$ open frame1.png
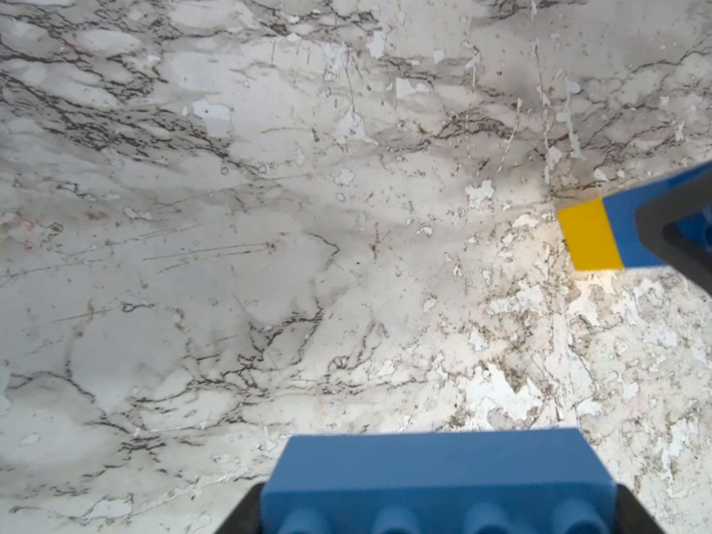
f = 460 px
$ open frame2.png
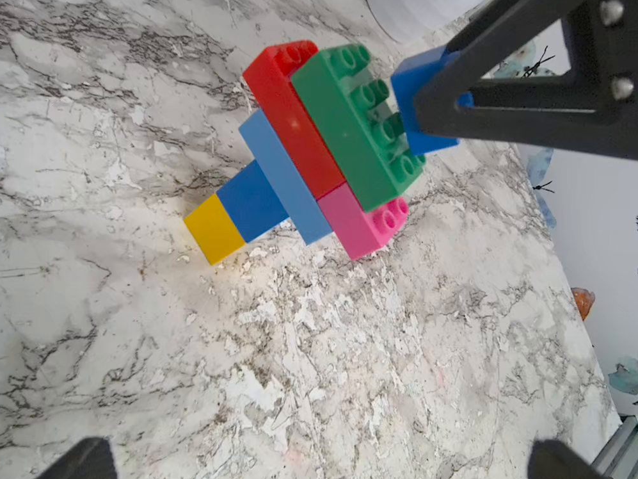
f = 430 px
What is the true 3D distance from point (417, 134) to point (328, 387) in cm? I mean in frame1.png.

11.9

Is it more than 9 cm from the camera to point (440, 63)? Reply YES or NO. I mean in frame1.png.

YES

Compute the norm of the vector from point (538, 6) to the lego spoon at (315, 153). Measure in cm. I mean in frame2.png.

8.9

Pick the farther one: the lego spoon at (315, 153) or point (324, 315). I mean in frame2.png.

point (324, 315)

